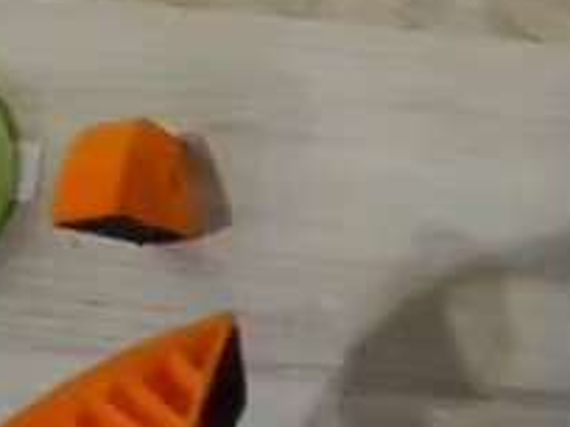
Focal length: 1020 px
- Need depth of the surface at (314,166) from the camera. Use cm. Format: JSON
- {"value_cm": 39.5}
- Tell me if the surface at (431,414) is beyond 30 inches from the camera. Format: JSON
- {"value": false}
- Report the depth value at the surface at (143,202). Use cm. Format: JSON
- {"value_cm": 33.7}
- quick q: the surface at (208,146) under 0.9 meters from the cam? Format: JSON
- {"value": true}
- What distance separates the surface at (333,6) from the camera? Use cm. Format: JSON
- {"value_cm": 40.0}
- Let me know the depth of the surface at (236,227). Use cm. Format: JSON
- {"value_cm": 39.8}
